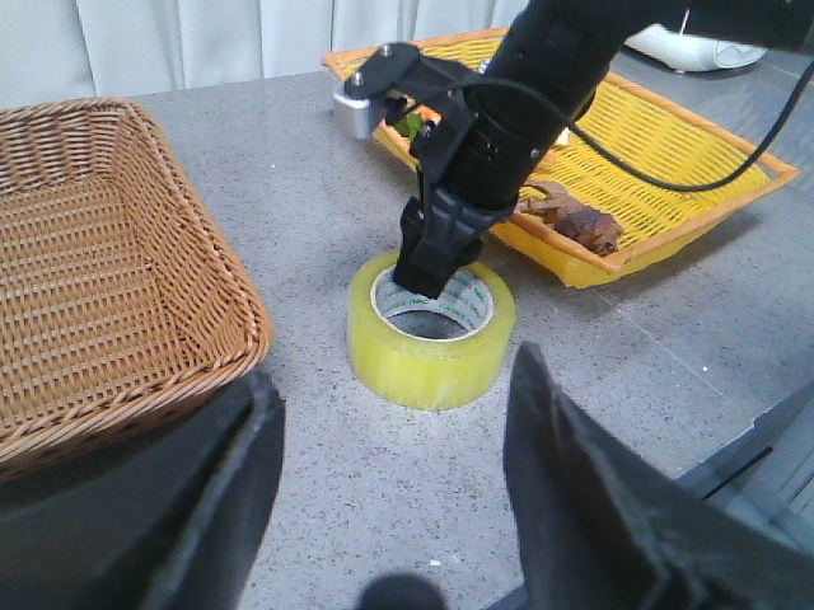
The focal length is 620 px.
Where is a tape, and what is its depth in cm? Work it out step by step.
Location: (425, 371)
Endpoints: (349, 322), (507, 344)
Apparent size = √((507 − 349)² + (344 − 322)²) = 160 px
Actual size ≈ 10.0 cm
Depth = focal length × actual size ÷ apparent size = 620 × 10.0 ÷ 160 = 38.8 cm
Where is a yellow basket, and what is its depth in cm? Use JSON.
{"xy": [645, 127], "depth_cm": 66.1}
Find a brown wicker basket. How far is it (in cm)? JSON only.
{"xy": [134, 311], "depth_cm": 42.2}
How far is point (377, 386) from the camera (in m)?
0.400
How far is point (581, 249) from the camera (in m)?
0.430
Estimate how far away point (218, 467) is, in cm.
8.4
